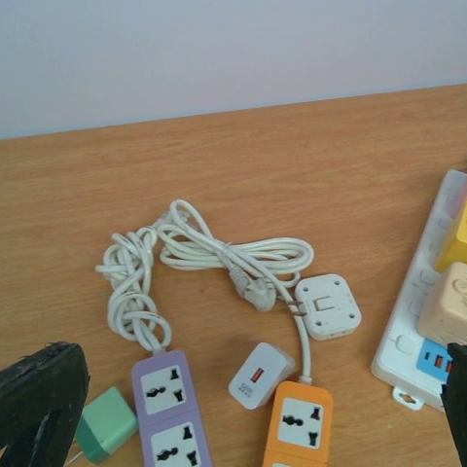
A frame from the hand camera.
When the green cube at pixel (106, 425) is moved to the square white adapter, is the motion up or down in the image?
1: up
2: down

1

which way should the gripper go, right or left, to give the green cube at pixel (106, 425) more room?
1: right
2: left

1

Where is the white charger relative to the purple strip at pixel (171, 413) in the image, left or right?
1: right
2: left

1

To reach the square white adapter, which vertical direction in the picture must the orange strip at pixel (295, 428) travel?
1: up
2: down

1

